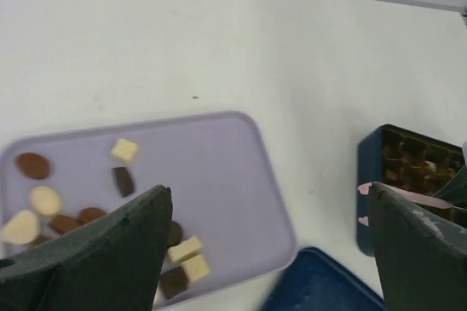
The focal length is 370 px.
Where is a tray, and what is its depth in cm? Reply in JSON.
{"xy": [200, 152], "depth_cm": 48.1}
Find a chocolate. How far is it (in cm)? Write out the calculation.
Position in the image: (32, 164)
Edge pixels: (16, 157), (49, 173)
Size in the image = √((49 - 16)² + (173 - 157)²) = 37 px
Real size ≈ 3.8 cm
Distance = focal length × real size / size in the image = 370 × 3.8 / 37 = 38.0 cm
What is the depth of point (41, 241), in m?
0.363
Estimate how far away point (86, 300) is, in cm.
8.0
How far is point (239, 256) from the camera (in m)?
0.441
